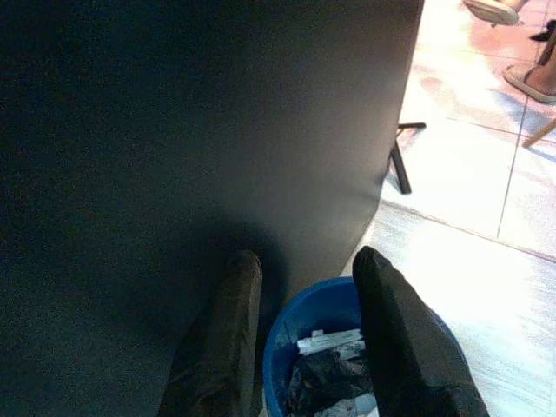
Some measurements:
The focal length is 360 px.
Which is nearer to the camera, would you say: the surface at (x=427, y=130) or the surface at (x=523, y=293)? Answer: The surface at (x=523, y=293)
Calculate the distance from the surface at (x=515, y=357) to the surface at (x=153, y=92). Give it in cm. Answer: 82.3 cm
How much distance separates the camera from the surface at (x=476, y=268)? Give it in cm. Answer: 82.8 cm
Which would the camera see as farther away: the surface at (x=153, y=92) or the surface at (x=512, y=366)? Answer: The surface at (x=512, y=366)
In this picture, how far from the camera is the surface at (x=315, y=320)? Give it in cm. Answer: 61.4 cm
